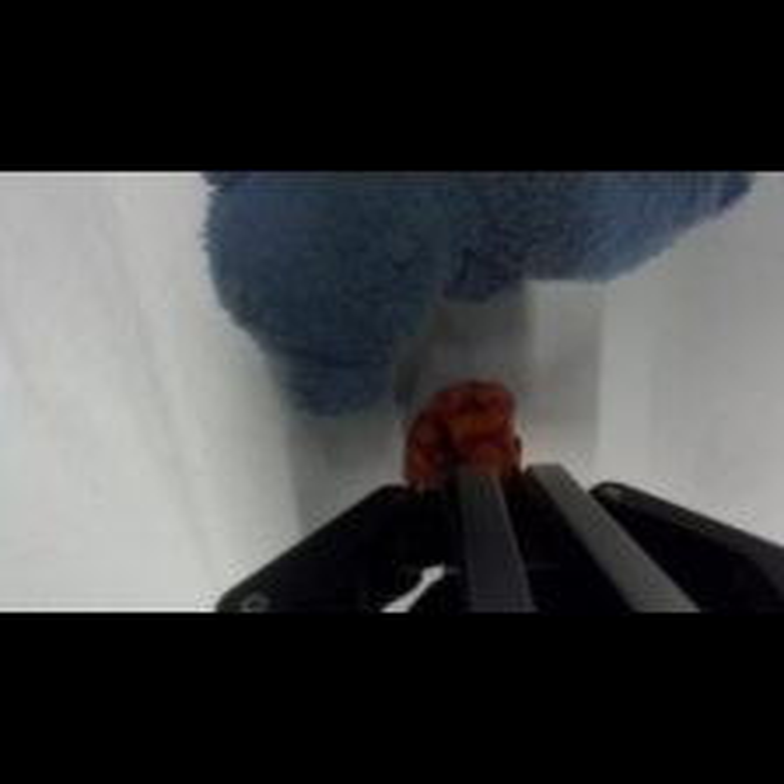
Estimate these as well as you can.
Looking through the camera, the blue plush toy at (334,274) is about 3.7 in away.
